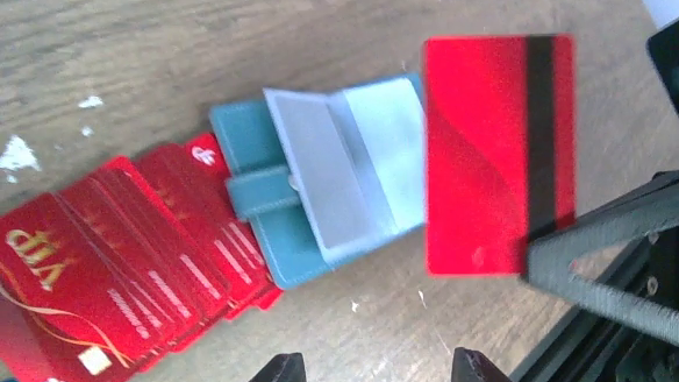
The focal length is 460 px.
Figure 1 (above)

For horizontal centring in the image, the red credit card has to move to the left.
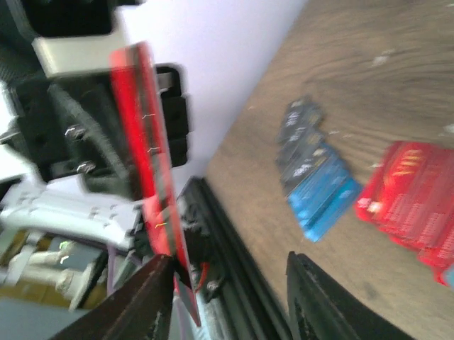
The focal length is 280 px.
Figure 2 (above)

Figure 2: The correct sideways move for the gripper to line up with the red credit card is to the right.
